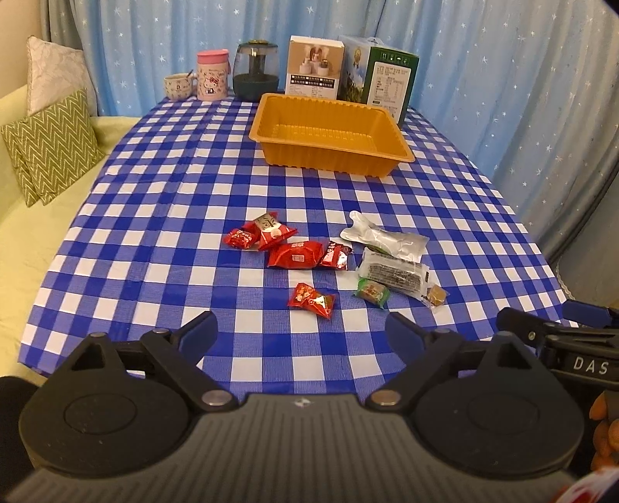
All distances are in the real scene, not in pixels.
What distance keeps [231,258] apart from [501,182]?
119.6 centimetres

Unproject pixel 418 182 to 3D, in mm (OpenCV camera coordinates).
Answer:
(219, -118, 505)

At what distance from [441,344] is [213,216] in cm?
35.5

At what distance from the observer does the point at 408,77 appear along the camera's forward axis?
0.566 m

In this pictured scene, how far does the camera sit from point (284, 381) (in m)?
0.239

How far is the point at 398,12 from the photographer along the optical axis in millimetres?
653

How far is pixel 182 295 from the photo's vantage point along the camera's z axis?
29.5 centimetres

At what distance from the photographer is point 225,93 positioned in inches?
27.75

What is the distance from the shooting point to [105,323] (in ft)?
0.832

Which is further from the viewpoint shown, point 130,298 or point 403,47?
point 403,47

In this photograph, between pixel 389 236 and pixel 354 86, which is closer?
pixel 389 236

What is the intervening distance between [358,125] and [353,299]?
425 millimetres

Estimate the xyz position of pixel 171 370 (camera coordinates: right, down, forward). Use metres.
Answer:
(-0.035, 0.034, 0.068)

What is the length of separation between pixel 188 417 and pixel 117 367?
1.20 inches

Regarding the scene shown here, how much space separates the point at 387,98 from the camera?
0.605 meters

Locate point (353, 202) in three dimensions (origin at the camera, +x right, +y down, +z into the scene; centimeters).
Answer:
(8.1, -6.6, 44.0)

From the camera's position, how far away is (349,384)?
9.47 inches

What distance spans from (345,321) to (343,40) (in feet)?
2.511

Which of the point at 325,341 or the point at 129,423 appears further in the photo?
the point at 325,341

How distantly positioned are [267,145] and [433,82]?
2.498 feet

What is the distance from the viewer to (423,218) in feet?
1.428

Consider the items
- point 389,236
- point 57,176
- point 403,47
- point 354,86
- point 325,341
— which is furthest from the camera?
point 57,176

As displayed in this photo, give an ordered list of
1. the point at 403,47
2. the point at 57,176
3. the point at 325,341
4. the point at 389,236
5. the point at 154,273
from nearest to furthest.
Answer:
the point at 325,341, the point at 154,273, the point at 389,236, the point at 403,47, the point at 57,176
